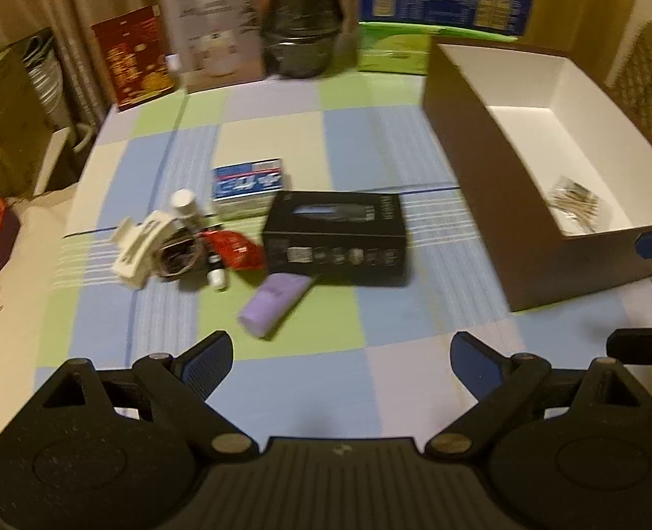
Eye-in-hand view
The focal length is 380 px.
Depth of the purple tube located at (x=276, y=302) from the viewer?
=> 31.6cm
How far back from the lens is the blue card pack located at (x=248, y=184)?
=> 38.8cm
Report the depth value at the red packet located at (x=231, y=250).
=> 34.1cm
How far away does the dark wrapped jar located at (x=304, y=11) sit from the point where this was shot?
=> 45.4cm
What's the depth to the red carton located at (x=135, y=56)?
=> 45.9cm
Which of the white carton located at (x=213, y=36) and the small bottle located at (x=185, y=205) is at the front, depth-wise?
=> The small bottle
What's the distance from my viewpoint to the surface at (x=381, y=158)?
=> 44.9cm
